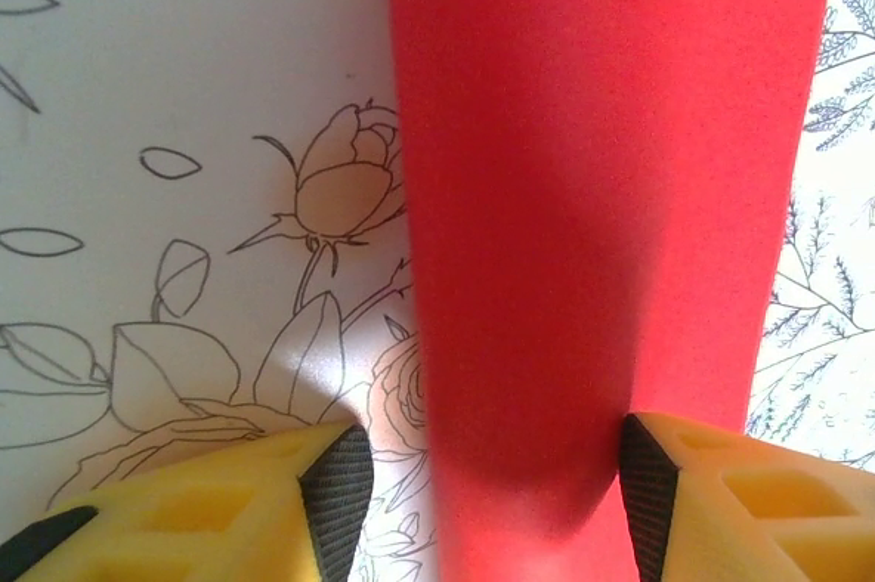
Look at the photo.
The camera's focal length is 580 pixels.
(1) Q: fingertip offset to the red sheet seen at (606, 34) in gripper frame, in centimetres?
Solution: Right by 1.5 cm, up by 6.2 cm, forward by 1.1 cm
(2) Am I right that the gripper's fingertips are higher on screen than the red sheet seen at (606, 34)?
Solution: No
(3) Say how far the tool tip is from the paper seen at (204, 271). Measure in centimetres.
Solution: 5.1 cm
